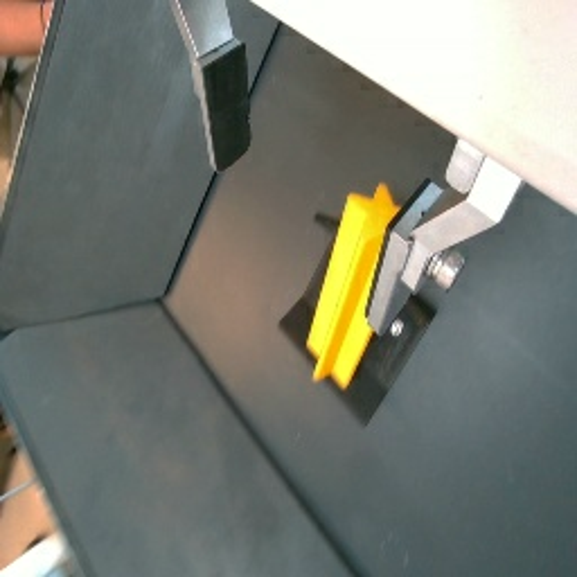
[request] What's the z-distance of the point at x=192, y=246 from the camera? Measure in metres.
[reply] Maybe 0.484 m.
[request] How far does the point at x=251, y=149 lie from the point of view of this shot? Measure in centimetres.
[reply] Approximately 43.5 cm.
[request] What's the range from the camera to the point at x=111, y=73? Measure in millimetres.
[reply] The camera is 399 mm from the point at x=111, y=73.
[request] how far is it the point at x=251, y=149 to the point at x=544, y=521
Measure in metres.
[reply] Just about 0.410 m.
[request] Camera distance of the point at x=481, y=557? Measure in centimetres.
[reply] About 33.1 cm.
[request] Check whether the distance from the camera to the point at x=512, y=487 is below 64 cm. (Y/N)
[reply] Y
